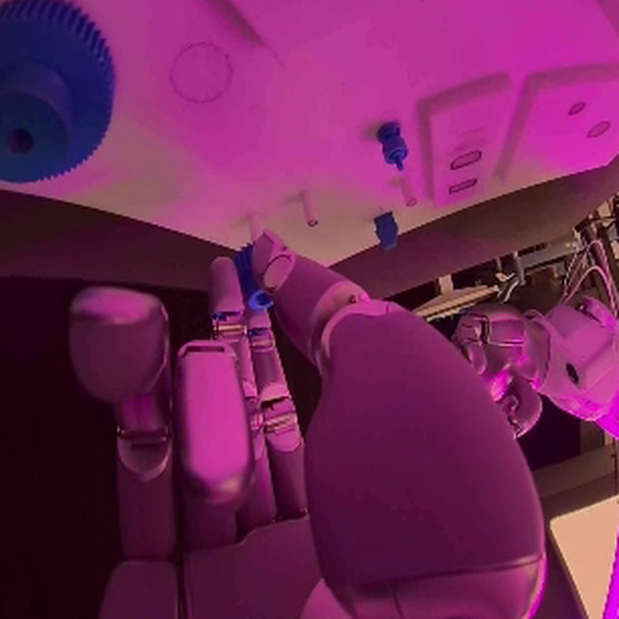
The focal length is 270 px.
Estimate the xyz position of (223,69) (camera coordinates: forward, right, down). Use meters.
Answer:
(0.087, -0.032, -0.073)

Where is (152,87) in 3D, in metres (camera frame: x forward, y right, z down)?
(0.081, -0.057, -0.067)

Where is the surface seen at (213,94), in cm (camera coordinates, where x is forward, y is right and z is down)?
(9.5, -3.8, -7.0)

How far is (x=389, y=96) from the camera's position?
4.63 inches

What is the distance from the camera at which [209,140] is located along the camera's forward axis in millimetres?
116

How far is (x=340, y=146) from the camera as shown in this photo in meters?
0.15

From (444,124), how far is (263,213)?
0.405 ft

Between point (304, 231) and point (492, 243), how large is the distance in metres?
0.39

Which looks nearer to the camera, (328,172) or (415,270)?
(328,172)

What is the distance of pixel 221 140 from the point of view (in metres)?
0.12

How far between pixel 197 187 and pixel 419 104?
12.4cm

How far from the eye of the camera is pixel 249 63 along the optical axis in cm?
8.8

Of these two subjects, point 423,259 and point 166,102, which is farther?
point 423,259

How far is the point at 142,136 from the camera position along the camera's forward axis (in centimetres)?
9.8

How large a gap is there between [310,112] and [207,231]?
100mm

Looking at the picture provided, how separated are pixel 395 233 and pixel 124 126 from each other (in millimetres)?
210

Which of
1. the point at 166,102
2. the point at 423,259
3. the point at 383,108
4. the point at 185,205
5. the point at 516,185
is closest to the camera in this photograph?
the point at 166,102

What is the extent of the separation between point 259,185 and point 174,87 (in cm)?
7.7

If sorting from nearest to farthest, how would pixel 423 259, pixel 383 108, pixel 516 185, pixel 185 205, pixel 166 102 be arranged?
pixel 166 102
pixel 383 108
pixel 185 205
pixel 516 185
pixel 423 259

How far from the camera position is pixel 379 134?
0.14 m

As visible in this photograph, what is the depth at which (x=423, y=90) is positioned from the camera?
0.12 m

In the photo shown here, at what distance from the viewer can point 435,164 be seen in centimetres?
16.6

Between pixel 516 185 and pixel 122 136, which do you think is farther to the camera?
pixel 516 185
